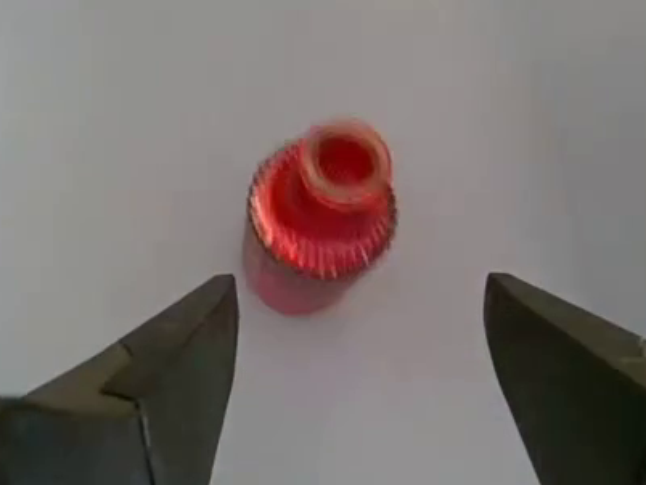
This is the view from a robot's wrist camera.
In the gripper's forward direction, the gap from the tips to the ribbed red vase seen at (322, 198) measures 7.7 cm.
